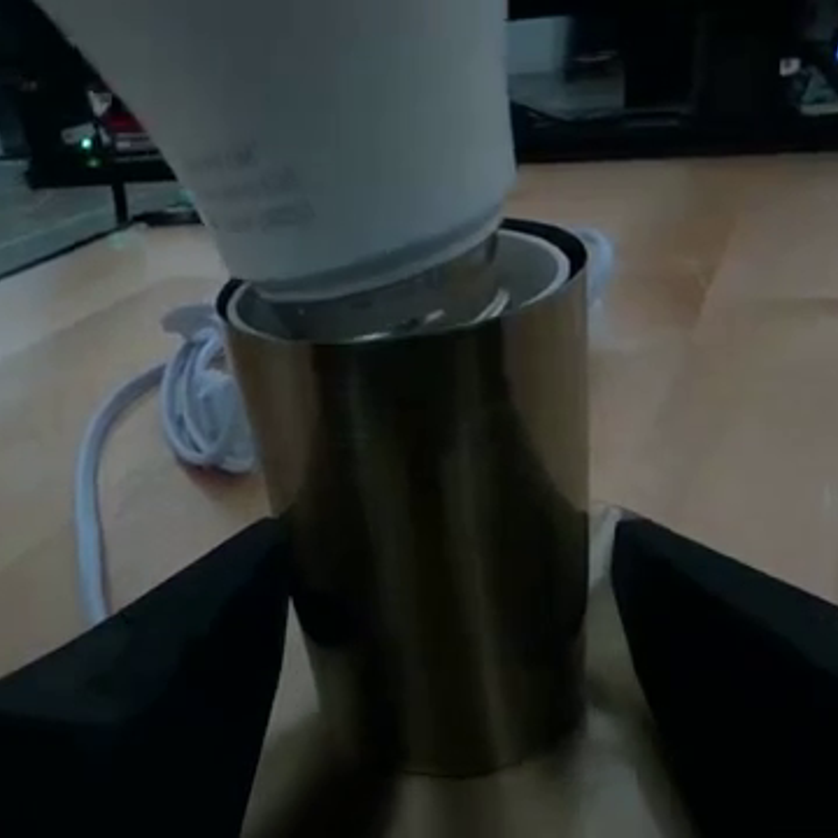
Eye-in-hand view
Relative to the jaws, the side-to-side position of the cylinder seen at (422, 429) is 6 mm left.
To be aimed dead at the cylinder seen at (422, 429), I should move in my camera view up.
